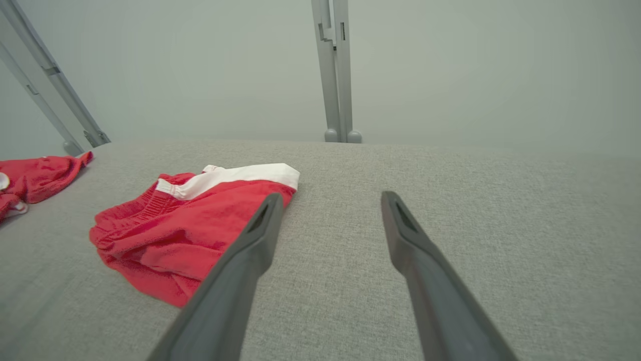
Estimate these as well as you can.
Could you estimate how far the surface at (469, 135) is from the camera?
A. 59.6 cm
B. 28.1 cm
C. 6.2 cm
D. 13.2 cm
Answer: A. 59.6 cm
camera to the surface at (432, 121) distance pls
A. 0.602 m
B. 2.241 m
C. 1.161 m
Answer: A. 0.602 m
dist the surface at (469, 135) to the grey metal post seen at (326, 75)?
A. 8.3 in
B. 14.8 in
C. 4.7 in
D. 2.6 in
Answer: B. 14.8 in
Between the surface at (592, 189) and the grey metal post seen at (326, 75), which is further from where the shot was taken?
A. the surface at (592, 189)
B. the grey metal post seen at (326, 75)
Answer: B. the grey metal post seen at (326, 75)
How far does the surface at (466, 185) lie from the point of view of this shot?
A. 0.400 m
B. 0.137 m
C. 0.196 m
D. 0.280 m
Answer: D. 0.280 m
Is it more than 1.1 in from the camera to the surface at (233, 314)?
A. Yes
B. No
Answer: A. Yes
